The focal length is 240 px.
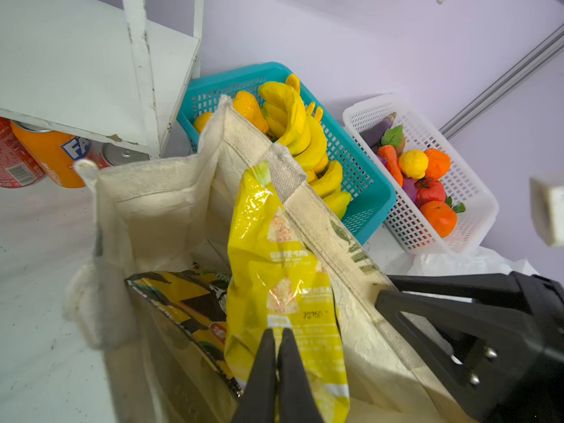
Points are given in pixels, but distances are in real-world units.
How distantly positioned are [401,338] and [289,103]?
0.317 metres

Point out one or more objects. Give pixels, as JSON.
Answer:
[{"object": "small yellow snack packet", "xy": [277, 263]}]

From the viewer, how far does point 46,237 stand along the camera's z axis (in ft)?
1.031

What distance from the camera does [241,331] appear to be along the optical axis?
10.4 centimetres

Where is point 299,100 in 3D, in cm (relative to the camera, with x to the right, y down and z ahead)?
(2.7, -16.1, 36.7)

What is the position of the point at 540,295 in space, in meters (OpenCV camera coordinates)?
(0.160, 0.048, 0.149)

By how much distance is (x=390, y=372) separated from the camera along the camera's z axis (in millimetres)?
184

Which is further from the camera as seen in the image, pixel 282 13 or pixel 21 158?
pixel 282 13

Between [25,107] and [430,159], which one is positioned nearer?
[25,107]

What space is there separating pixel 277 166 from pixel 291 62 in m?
0.421

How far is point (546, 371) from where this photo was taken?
12.2 centimetres

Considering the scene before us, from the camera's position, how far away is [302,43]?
481mm

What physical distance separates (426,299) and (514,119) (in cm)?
69.5

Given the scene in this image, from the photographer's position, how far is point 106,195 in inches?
5.29

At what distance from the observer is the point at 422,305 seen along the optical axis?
15.6 centimetres

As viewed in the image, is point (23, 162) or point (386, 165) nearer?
point (23, 162)

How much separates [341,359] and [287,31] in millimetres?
528

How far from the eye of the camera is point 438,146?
1.932 feet
